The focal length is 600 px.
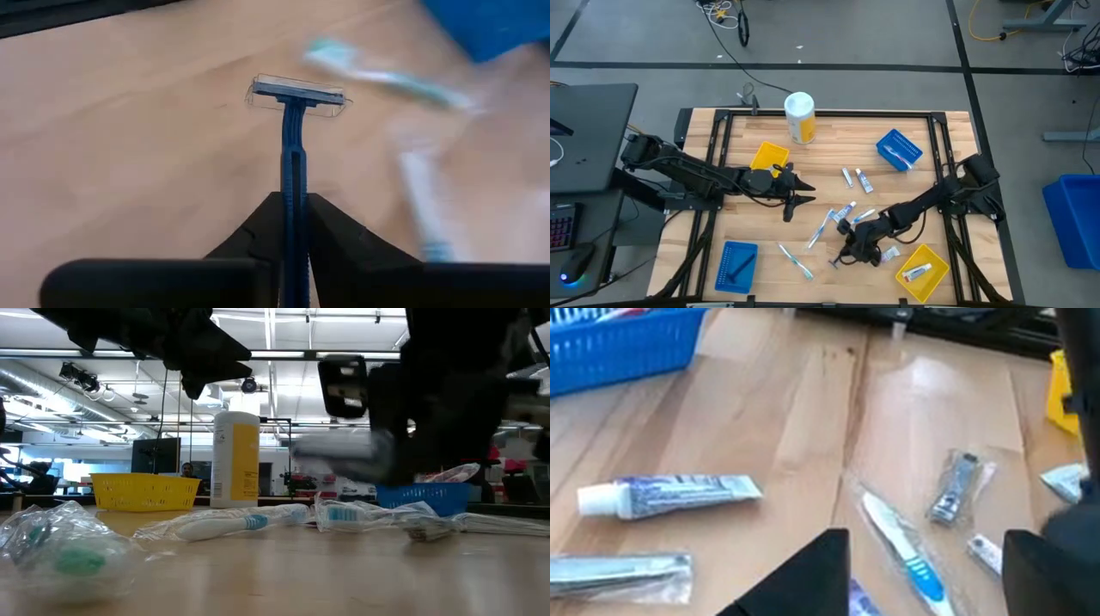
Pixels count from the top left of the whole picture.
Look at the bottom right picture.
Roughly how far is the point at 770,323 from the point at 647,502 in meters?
0.266

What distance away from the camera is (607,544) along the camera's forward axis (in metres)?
0.337

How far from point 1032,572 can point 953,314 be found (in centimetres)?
52.9

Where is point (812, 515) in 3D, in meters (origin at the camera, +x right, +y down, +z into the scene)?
(-0.007, 0.033, 0.375)

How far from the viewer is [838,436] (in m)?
0.442

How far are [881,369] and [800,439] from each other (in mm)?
130

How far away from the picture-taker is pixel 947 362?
0.553 meters

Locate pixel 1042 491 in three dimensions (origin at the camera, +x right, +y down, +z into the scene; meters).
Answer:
(0.158, 0.021, 0.423)

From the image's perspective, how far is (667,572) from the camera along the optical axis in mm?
323

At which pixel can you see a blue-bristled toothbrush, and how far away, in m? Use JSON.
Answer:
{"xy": [925, 591], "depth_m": 0.335}

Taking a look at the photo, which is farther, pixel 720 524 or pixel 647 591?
pixel 720 524

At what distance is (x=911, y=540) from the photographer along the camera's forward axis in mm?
366

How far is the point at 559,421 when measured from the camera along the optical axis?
412mm

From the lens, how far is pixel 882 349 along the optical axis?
1.817 feet

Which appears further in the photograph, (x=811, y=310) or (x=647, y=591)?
(x=811, y=310)

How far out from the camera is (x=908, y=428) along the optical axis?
1.517 ft

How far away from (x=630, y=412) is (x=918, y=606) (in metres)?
0.242

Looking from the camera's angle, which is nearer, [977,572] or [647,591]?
[647,591]
